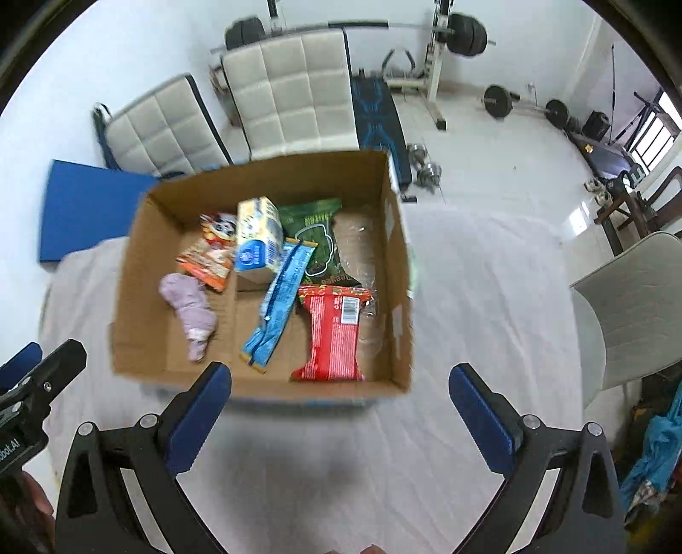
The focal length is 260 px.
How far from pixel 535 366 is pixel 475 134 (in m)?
1.670

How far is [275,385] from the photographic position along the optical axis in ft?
0.831

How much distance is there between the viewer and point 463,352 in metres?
0.282

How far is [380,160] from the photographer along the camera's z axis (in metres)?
0.275

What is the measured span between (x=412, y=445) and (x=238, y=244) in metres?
0.306

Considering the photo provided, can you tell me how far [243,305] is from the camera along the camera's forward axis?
323mm

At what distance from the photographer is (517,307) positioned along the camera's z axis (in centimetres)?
29.3

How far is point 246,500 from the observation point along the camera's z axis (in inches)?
9.14

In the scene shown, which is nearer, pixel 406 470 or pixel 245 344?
pixel 406 470

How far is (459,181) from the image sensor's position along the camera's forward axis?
3.972 ft

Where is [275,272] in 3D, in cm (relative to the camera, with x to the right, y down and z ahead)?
(-7.5, -1.5, 30.1)

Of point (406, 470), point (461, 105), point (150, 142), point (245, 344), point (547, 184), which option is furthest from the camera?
point (461, 105)

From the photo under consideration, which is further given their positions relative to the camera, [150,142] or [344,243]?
[150,142]

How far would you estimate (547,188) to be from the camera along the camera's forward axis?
1.183 metres

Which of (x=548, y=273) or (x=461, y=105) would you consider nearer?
(x=548, y=273)

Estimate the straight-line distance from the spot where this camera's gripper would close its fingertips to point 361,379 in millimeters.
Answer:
162

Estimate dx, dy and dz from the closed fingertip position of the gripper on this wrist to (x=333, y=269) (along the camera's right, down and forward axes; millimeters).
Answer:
(-8, -54, 164)

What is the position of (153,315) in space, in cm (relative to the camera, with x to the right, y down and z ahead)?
(-26.1, 4.1, 29.9)

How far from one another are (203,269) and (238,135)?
5.055 feet

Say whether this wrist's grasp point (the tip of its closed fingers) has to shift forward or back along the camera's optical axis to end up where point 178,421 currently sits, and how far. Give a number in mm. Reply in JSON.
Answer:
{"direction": "back", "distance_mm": 63}

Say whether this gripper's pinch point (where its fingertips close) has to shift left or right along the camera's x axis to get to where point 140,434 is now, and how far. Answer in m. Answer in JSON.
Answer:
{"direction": "left", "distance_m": 0.064}

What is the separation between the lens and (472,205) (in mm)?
1155

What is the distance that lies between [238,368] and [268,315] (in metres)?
0.081

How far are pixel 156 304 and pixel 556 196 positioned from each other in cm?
193.5

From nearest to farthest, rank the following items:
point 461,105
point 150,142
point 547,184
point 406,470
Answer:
point 406,470 < point 150,142 < point 547,184 < point 461,105

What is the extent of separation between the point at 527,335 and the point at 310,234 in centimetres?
31.1

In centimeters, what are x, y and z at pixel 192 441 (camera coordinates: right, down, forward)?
(-5.1, 5.4, 7.0)
